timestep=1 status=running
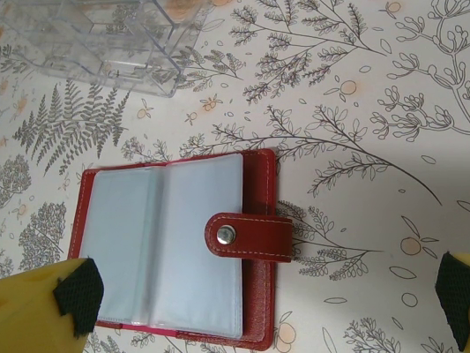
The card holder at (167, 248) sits 12.8 cm from the gripper's fingertips.
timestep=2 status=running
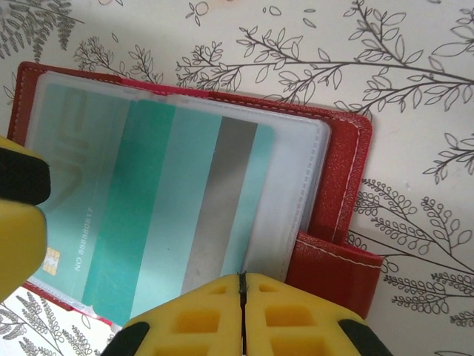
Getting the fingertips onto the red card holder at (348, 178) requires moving 3.3 cm right, 3.3 cm up and 1.2 cm forward.
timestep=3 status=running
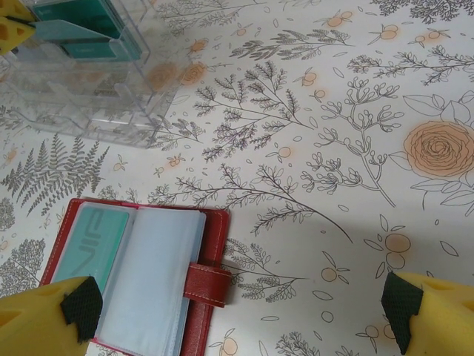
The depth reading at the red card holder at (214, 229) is 20.1 cm.
